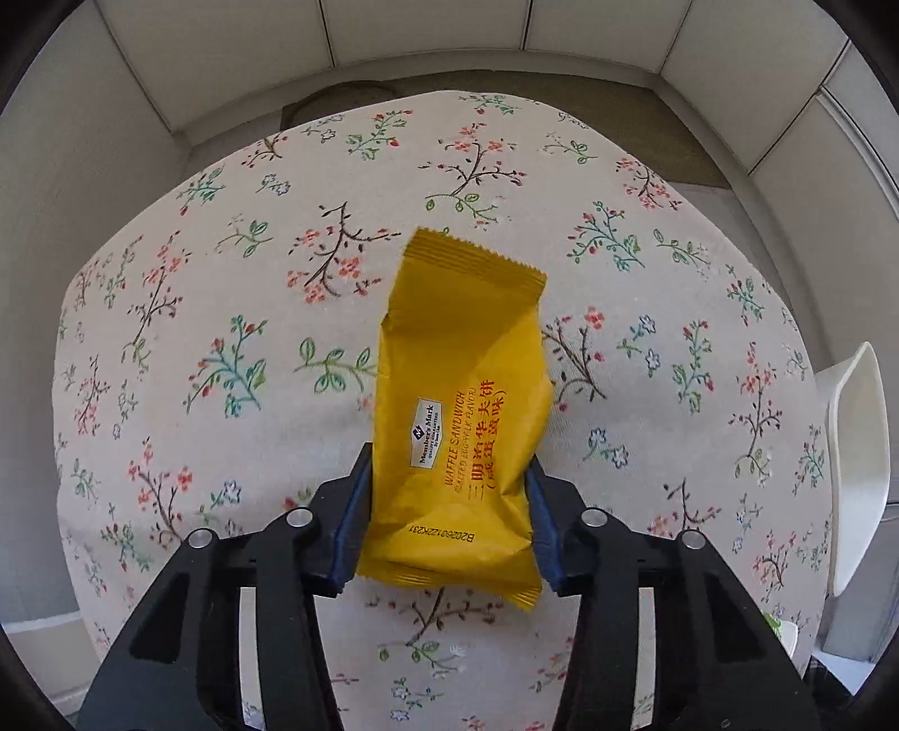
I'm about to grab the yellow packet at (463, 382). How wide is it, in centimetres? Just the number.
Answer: 5.1
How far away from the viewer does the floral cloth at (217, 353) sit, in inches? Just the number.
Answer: 5.1
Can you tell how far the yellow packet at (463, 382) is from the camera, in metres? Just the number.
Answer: 0.113
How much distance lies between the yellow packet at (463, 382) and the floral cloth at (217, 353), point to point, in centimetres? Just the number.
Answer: 10.9
